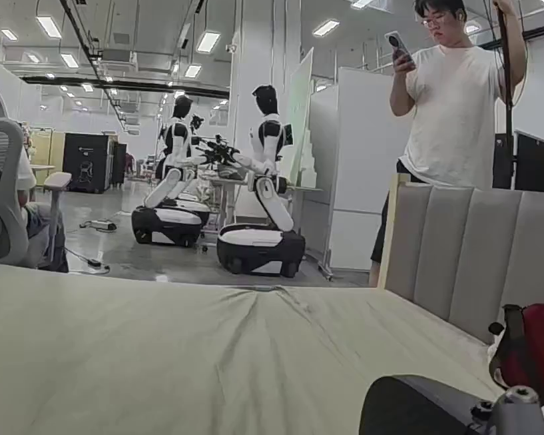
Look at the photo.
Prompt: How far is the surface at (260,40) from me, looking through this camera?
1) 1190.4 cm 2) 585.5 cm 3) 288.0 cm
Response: 2

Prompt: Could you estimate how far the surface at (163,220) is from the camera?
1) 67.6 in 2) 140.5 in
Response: 2

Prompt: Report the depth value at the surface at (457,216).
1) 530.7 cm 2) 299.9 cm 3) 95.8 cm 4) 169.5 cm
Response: 3

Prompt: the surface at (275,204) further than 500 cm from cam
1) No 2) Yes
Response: 1

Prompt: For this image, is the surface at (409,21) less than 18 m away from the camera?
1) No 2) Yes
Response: 2

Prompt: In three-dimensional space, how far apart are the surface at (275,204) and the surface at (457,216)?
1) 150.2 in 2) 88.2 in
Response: 2

